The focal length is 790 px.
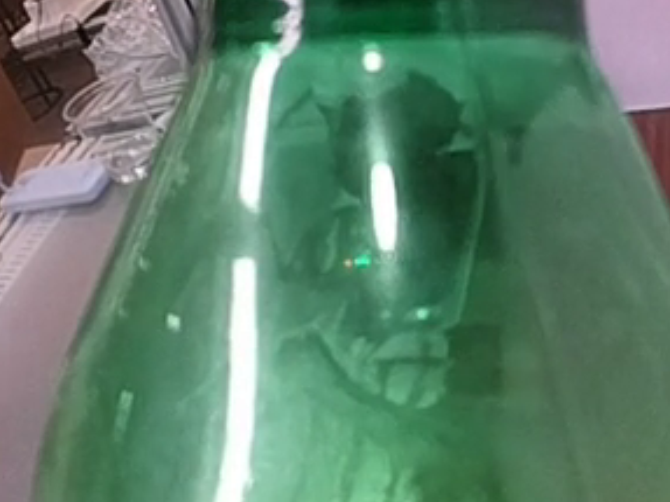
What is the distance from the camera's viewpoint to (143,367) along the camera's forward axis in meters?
0.054

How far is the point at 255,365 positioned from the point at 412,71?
0.88 inches

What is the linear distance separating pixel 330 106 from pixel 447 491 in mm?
26

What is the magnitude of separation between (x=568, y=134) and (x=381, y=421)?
0.97 inches

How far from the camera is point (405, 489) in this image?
48 millimetres

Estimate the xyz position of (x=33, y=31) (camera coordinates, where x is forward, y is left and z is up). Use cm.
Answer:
(129.1, 53.4, 37.9)

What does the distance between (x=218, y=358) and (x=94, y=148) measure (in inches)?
35.73

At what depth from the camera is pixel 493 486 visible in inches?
1.87

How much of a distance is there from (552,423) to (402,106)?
23 millimetres

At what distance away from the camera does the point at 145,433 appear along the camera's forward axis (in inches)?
2.09

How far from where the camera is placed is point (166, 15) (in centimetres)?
74.9

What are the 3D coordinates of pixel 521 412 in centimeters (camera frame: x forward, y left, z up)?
(4.9, -1.2, -1.0)

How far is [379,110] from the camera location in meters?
0.053

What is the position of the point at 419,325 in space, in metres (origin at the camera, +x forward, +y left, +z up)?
(0.050, -0.005, -0.005)

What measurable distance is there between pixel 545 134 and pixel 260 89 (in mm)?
20

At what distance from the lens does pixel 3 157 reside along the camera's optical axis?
8.582 feet

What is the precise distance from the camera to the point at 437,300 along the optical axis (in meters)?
0.050

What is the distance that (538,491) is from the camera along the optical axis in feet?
0.156
